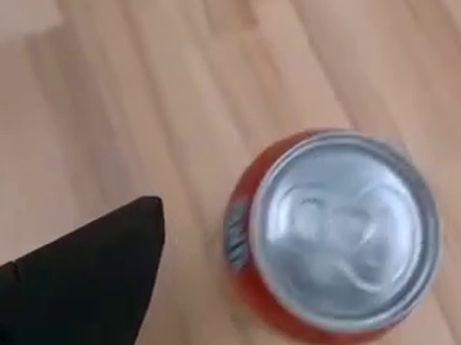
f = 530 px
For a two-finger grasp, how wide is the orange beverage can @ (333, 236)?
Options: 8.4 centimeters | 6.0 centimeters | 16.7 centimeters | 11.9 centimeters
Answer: 6.0 centimeters
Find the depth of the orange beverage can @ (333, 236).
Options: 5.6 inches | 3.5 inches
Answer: 5.6 inches
